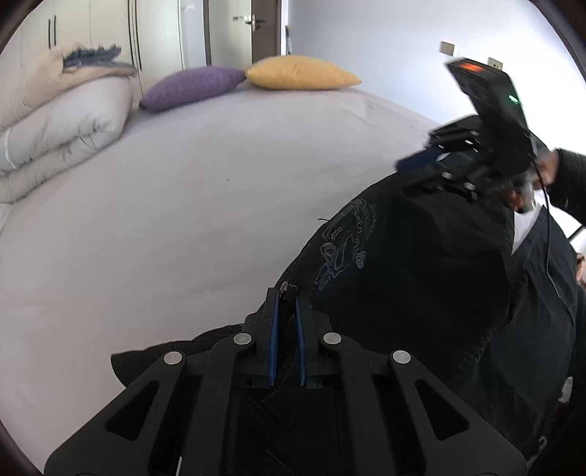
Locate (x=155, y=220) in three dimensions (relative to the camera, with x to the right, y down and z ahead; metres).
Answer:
(-0.210, -0.028, 0.312)

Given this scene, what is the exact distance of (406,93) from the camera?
1420 mm

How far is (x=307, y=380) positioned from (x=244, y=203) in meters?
0.31

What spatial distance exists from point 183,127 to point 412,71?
1802 millimetres

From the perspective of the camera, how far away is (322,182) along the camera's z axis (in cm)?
38.7

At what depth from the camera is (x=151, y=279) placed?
245 millimetres

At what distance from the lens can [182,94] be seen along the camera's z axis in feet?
2.23

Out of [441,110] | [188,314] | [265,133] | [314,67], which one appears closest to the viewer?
[188,314]

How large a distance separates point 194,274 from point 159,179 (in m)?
0.25

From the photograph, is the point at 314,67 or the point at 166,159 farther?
the point at 314,67

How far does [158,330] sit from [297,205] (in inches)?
10.13

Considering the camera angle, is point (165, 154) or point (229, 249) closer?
point (229, 249)

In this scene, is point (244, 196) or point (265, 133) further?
point (265, 133)

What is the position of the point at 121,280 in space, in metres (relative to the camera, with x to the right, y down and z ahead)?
(-0.224, 0.056, 0.239)

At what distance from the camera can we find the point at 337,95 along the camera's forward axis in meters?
0.83

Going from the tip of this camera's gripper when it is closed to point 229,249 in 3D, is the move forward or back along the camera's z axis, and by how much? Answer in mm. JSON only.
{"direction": "forward", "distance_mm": 154}

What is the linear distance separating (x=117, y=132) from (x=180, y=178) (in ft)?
1.48

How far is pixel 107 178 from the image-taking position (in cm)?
39.6

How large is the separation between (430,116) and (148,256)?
193.7cm

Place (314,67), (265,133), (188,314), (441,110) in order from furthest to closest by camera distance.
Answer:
1. (441,110)
2. (314,67)
3. (265,133)
4. (188,314)

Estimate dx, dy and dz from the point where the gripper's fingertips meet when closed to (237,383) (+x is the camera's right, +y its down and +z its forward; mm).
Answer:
(-17, 12, -69)

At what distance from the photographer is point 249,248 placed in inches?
11.28

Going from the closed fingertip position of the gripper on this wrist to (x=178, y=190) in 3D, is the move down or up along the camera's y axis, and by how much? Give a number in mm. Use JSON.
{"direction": "up", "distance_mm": 119}

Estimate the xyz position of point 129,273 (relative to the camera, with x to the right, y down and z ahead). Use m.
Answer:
(-0.213, 0.046, 0.247)

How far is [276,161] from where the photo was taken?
42.9 cm

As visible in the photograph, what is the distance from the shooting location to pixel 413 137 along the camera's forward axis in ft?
1.93

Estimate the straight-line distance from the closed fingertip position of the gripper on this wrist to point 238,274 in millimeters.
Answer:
143
